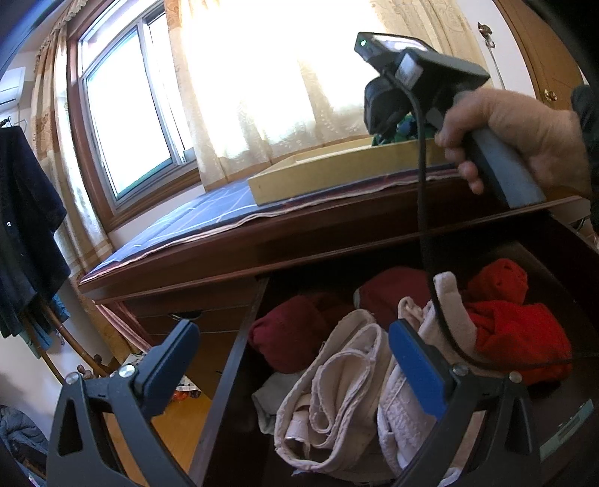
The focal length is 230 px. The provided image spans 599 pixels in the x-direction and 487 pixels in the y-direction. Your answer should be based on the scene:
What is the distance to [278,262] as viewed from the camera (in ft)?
0.725

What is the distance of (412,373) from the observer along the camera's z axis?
7.6 cm

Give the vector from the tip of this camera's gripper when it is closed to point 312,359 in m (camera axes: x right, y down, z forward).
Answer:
(0.014, 0.038, 0.022)

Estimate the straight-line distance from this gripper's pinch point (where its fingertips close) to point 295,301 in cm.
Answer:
4.2

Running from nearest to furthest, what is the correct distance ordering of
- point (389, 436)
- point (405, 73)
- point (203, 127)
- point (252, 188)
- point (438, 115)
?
point (389, 436) < point (405, 73) < point (438, 115) < point (252, 188) < point (203, 127)

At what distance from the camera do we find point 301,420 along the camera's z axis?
105 mm

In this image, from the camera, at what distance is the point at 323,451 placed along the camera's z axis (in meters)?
0.092

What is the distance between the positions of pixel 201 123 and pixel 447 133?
0.762m

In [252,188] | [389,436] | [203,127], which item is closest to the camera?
[389,436]

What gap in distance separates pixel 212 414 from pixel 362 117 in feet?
2.505

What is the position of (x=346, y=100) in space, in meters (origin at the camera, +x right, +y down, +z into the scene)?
(0.164, -0.477, 0.570)

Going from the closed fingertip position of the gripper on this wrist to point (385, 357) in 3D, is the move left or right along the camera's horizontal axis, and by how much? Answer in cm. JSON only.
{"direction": "right", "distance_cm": 5.3}

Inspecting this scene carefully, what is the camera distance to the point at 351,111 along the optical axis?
1.928 feet

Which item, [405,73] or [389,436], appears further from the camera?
[405,73]

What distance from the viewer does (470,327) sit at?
0.116 m

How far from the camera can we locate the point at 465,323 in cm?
11.5

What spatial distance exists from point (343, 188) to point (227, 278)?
148 mm

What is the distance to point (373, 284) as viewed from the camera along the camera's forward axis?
0.220 metres

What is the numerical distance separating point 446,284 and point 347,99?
2.213 feet

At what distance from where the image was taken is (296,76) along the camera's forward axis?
540 millimetres

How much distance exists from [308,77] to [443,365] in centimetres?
75.1

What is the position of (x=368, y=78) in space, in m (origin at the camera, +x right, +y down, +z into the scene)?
(0.229, -0.542, 0.517)

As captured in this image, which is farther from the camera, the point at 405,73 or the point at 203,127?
the point at 203,127

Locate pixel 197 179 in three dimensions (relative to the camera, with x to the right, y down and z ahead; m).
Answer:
(-0.365, -0.294, 0.792)

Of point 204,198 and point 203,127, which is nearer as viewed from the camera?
point 204,198

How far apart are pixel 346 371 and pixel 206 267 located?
17.5 centimetres

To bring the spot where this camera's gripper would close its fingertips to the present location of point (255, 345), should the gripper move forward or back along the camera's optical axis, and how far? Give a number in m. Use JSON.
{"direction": "forward", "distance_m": 0.024}
